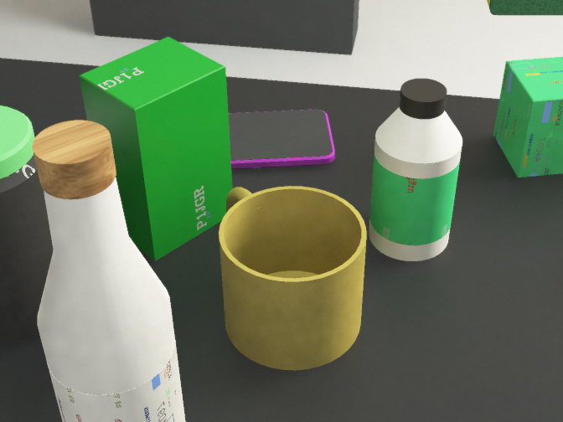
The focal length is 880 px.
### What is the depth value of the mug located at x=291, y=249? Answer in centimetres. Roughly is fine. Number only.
60

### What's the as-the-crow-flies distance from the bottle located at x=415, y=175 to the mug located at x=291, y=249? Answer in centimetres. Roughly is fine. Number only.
10

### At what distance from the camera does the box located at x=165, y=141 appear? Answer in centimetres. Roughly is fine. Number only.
58

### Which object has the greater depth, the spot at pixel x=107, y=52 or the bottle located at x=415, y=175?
spot at pixel x=107, y=52

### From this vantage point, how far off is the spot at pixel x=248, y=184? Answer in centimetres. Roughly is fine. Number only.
70

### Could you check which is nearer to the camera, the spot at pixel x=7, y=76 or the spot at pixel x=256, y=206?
spot at pixel x=256, y=206

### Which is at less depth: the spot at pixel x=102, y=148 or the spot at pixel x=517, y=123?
spot at pixel x=102, y=148

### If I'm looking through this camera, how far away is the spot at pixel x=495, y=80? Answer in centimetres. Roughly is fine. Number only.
208

